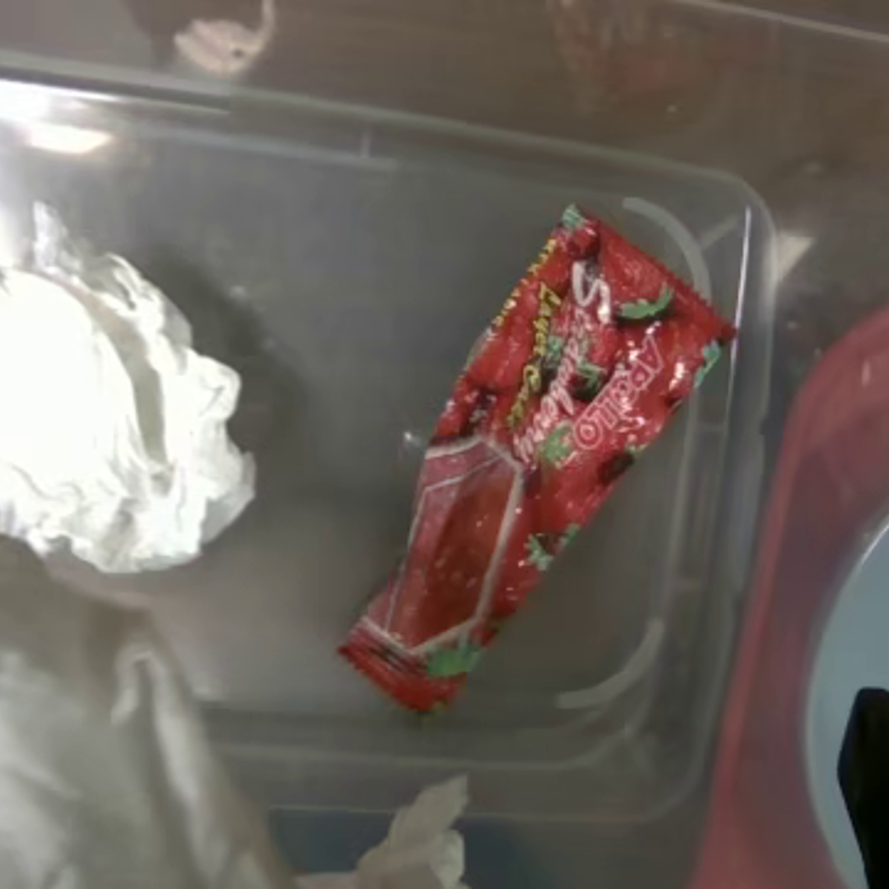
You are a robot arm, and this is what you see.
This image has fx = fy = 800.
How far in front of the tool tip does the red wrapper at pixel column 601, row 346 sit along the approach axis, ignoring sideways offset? About 13.1 cm, forward only.
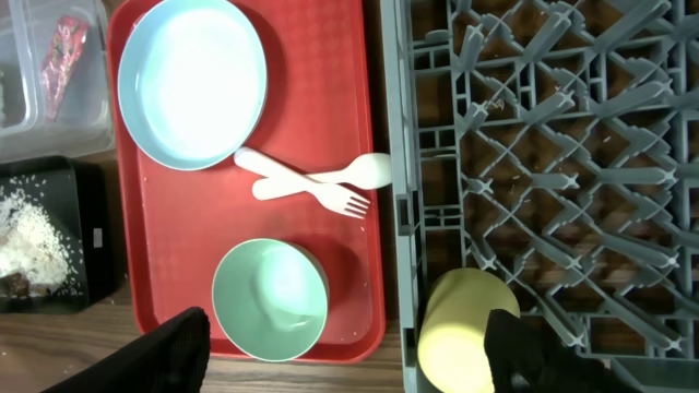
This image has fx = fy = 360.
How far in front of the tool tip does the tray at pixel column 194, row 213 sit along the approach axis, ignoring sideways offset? About 28.5 cm, forward only.
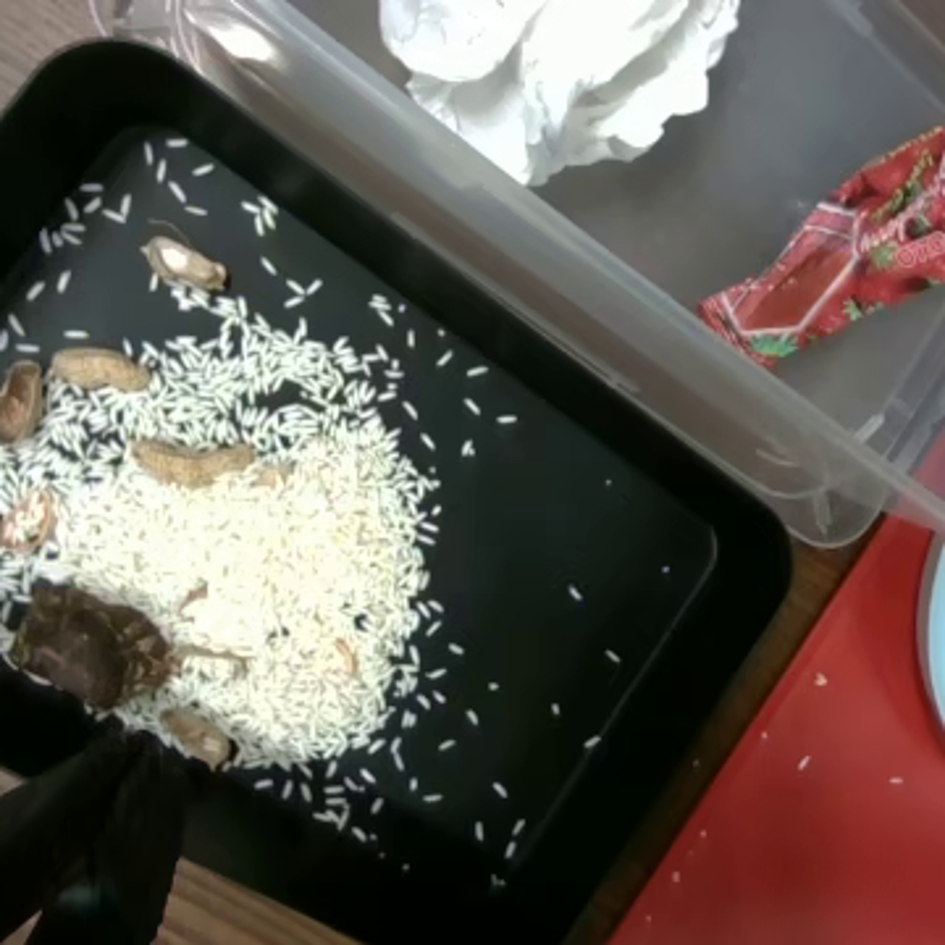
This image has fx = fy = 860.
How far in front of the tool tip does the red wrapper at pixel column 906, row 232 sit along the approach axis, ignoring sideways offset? About 25.6 cm, forward only.
